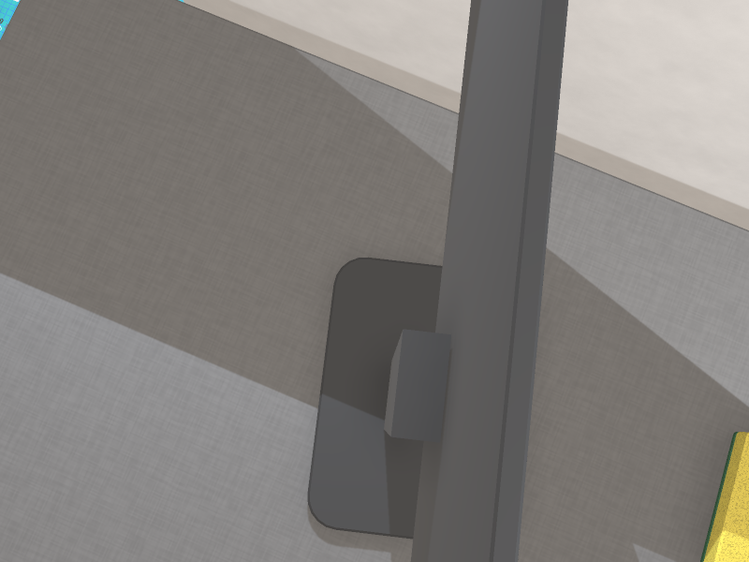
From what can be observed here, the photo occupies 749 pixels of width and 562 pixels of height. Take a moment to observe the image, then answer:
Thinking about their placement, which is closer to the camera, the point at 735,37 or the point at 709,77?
the point at 735,37

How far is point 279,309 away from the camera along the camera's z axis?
2.446ft

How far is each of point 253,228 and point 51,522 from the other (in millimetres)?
286

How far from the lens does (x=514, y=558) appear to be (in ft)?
0.82

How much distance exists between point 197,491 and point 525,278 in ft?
1.72

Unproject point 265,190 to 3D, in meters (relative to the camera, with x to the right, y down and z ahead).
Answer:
(-0.092, -0.076, 0.761)

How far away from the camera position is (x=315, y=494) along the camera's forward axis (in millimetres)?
714

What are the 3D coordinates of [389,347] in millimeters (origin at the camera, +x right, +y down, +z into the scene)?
(12, 54, 731)

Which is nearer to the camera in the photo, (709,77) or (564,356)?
(564,356)

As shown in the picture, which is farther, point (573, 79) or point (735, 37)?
point (573, 79)

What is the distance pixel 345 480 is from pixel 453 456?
1.115ft

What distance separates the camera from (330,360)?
0.73 meters

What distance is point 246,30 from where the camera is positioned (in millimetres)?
782

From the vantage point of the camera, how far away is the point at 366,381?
72.7cm

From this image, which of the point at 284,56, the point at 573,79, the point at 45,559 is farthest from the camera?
the point at 573,79

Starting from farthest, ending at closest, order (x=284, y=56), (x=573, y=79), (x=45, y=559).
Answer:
(x=573, y=79) > (x=284, y=56) > (x=45, y=559)

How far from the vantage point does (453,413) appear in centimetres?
41.5

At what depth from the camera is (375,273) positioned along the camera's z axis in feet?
2.43

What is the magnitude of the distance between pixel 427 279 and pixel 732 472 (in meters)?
0.28

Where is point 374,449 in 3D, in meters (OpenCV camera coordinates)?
(0.000, 0.134, 0.719)

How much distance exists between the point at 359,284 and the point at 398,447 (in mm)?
135

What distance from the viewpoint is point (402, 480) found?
0.72 metres

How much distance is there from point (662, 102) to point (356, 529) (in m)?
0.51
